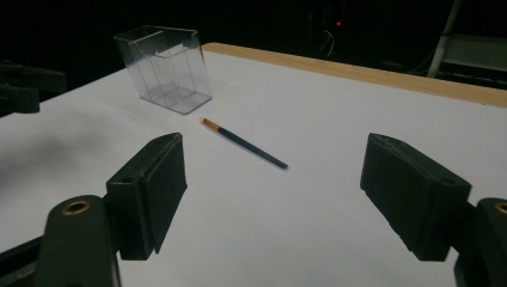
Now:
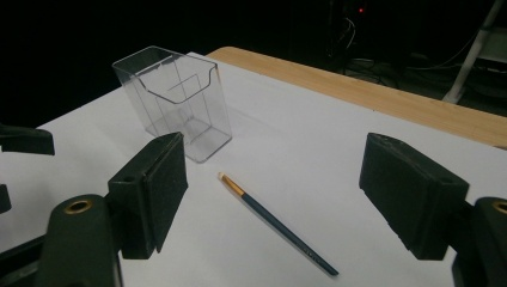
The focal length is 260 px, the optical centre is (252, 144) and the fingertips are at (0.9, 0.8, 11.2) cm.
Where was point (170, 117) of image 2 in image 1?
[162, 88]
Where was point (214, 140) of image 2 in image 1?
[197, 100]
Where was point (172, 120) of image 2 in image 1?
[164, 89]
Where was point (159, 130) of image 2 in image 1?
[153, 97]
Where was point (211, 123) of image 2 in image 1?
[195, 90]
